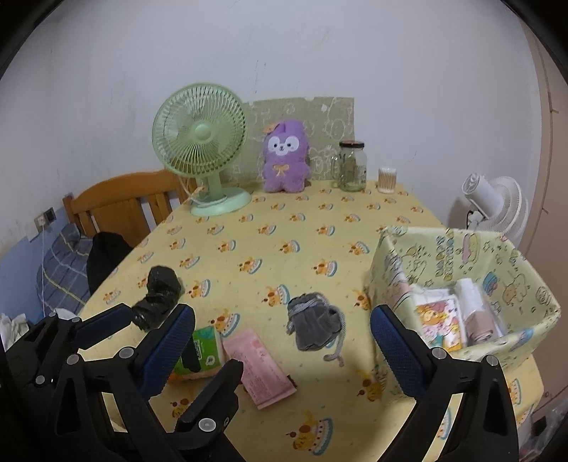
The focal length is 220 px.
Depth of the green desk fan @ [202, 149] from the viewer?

about 414 millimeters

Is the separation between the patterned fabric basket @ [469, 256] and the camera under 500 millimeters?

yep

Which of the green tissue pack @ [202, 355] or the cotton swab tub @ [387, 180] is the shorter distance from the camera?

the green tissue pack

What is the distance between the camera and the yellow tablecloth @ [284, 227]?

about 446 millimeters

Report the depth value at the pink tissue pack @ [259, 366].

about 191 millimeters

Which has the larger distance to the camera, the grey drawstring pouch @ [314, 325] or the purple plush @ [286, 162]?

the purple plush

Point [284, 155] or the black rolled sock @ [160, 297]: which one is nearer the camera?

the black rolled sock @ [160, 297]

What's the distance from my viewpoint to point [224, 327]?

about 248 millimeters

